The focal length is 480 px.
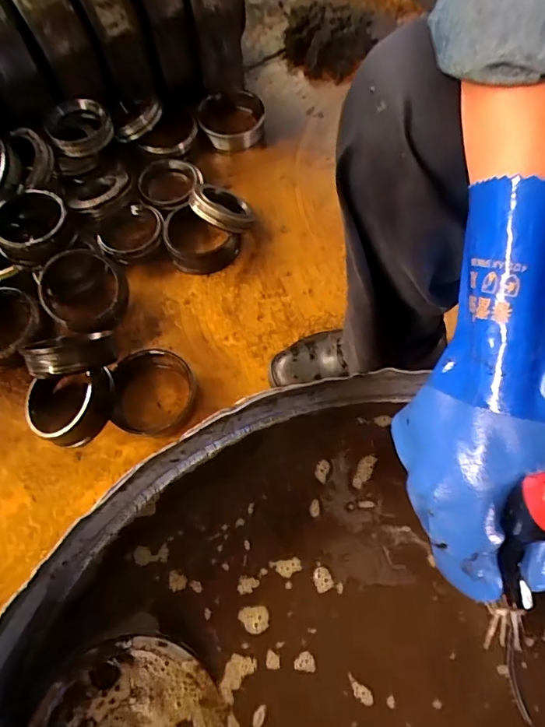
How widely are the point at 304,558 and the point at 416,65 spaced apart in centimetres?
32.4

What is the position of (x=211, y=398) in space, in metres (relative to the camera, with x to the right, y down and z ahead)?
(-0.088, 0.050, 0.682)

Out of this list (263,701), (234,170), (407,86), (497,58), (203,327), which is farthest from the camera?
(234,170)

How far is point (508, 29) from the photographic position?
22.7cm

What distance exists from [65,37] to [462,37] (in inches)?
30.69

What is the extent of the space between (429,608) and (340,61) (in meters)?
0.801

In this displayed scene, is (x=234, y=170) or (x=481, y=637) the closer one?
(x=481, y=637)

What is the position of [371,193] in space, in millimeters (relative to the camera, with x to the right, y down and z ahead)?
(68, -117, 327)

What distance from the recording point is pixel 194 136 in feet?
2.601

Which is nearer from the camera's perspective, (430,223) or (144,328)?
(430,223)

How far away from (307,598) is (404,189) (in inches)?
11.23

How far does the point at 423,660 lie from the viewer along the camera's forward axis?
314mm

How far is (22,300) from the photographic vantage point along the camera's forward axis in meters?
0.766

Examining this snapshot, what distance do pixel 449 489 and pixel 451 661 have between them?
0.154 metres

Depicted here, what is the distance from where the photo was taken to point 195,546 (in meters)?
0.349

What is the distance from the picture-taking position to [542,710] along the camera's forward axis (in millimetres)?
299

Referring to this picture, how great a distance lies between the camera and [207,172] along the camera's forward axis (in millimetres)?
817

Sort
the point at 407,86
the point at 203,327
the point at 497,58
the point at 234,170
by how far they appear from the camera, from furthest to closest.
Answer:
the point at 234,170 > the point at 203,327 > the point at 407,86 > the point at 497,58

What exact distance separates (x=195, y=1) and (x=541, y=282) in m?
0.710

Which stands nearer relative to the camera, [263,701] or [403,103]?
[403,103]

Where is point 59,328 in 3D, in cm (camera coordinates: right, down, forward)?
(-32.2, -5.3, 71.9)

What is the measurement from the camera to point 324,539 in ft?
1.140

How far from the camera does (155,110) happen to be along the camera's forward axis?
0.779 m
